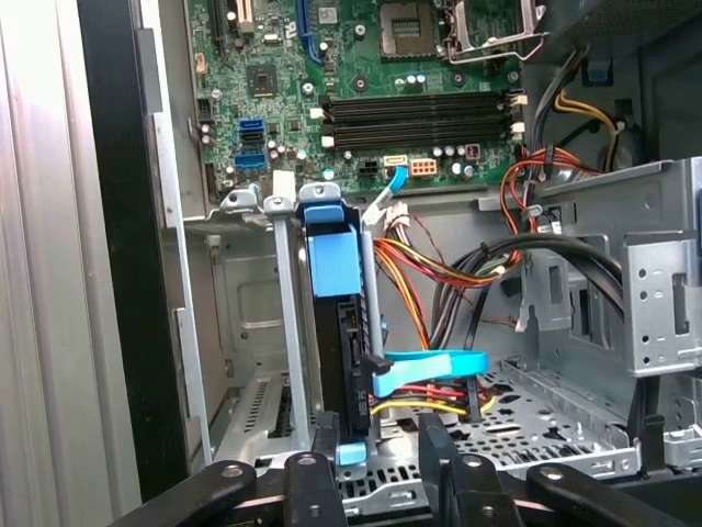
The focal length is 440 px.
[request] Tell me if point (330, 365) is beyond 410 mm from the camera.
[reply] No
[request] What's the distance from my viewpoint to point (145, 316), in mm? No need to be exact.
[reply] 166 mm
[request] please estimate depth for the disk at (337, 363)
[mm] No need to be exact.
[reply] 196 mm
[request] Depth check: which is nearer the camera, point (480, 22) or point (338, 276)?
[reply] Point (338, 276)
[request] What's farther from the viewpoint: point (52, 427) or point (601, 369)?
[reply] Point (52, 427)
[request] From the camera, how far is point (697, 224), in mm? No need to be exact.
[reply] 199 mm
